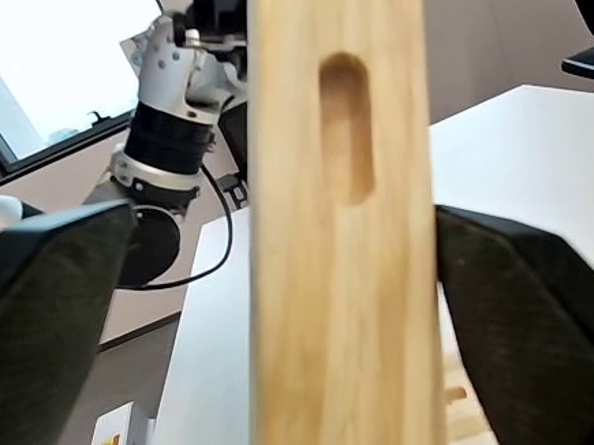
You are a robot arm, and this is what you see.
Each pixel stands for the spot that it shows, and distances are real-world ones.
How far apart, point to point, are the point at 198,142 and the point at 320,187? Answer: 25.5 cm
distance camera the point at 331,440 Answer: 8.1 cm
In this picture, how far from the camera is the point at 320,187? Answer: 8.2 cm
